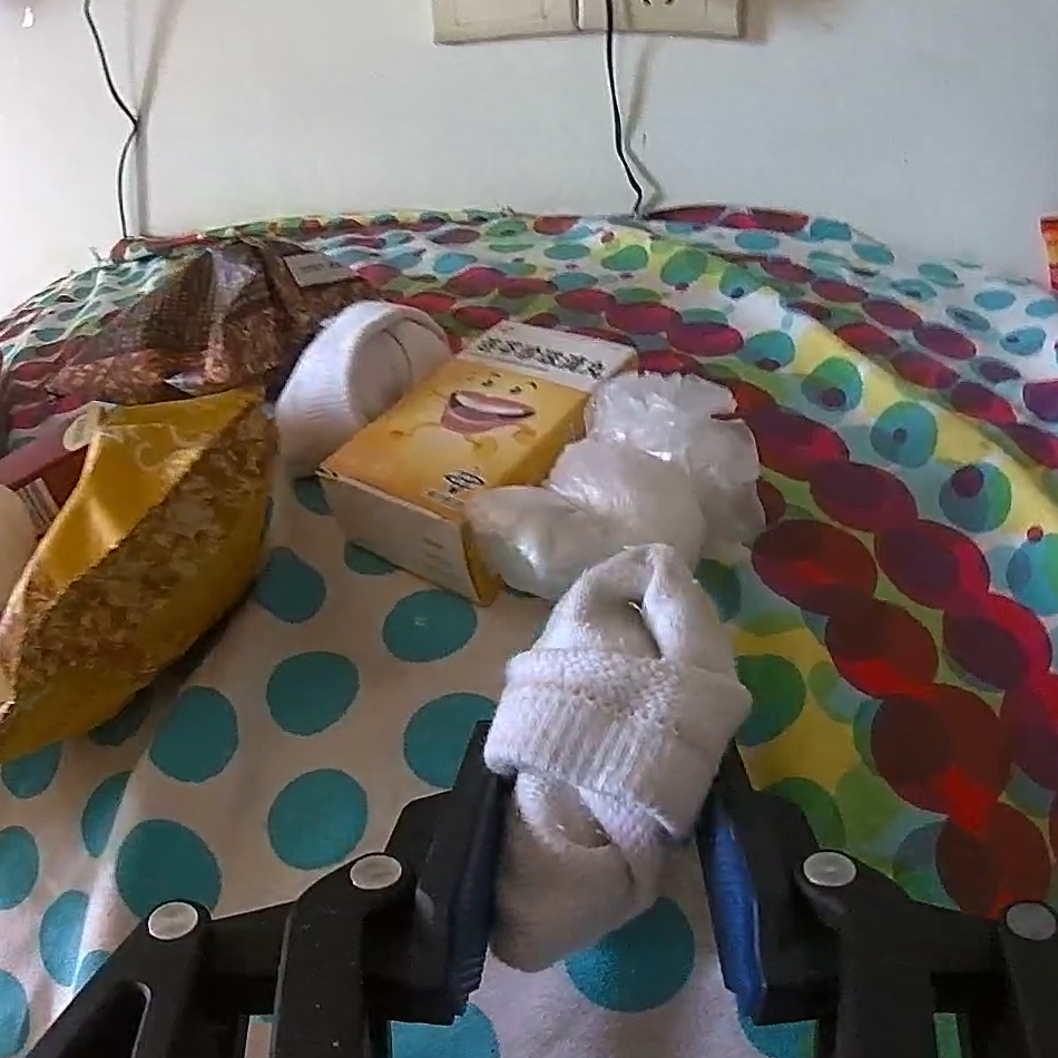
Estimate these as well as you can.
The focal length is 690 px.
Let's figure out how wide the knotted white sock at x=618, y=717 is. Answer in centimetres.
3.3 cm

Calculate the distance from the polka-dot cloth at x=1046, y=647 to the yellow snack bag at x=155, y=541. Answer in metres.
0.211 m

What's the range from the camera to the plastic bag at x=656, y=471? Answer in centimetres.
15.1 cm

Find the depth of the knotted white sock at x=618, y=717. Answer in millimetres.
93 mm

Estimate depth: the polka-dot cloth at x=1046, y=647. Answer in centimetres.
15.3 cm

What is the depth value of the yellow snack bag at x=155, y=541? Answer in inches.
4.5 in

